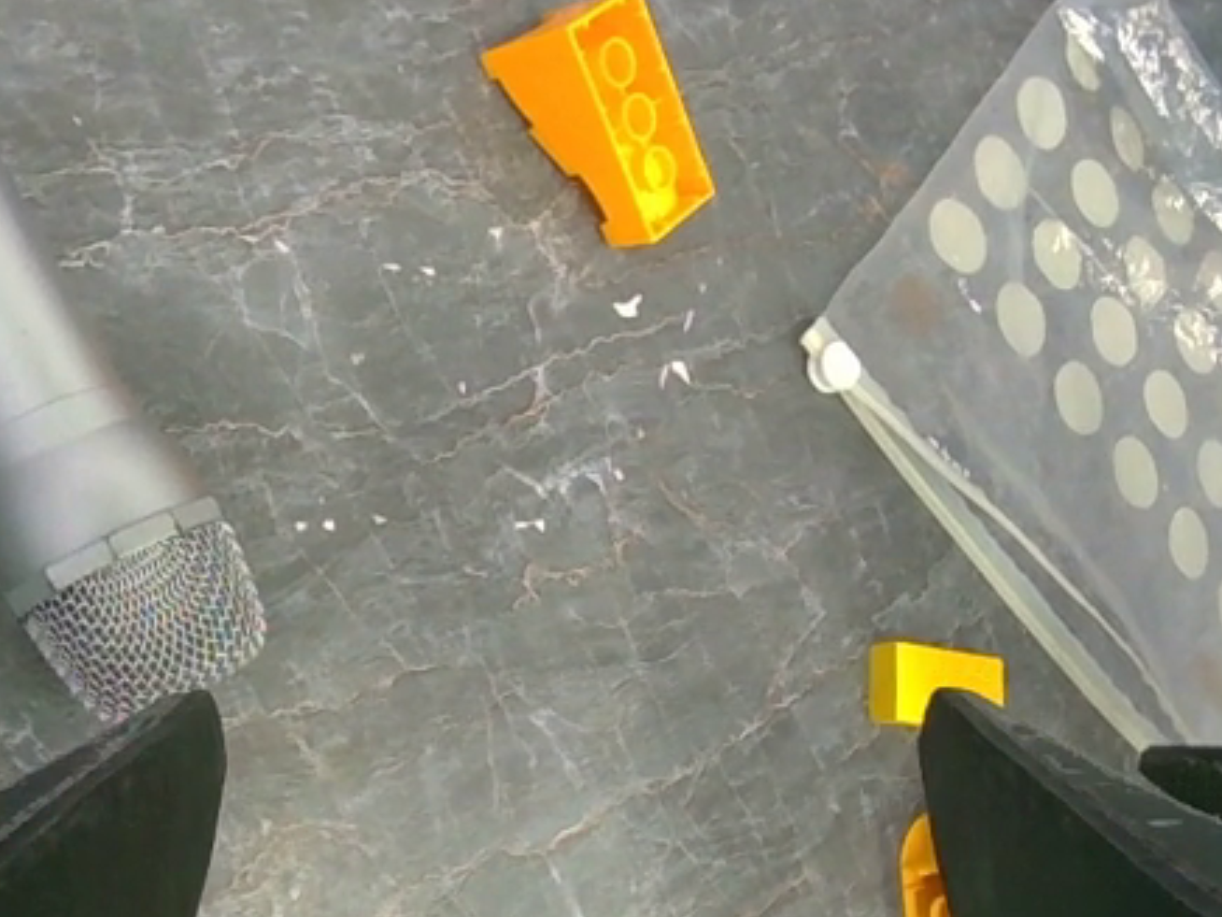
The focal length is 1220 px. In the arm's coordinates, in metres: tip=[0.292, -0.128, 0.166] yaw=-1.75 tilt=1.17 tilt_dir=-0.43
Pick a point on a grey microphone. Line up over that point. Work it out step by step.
Grey microphone: pixel (116, 556)
Where the gripper would land: (231, 772)
Gap right in the picture ≈ -0.036 m
Gap up in the picture ≈ 0.037 m
Picture right, in the arm's axes = (cos(yaw), sin(yaw)) = (cos(-1.75), sin(-1.75)) = (-0.178, -0.984)
Picture up, in the arm's axes = (-sin(yaw), cos(yaw)) = (0.984, -0.178)
Move = gap right · picture right + gap up · picture up = -0.036 · (-0.178, -0.984) + 0.037 · (0.984, -0.178) = (0.043, 0.029) m
Goal = tip + move = (0.292, -0.128) + (0.043, 0.029) = (0.335, -0.099) m
Distance to move = √(0.043² + 0.029²) = 0.052 m
Lined up already (within 0.02 m)? 0.052 ≥ 0.02, so no
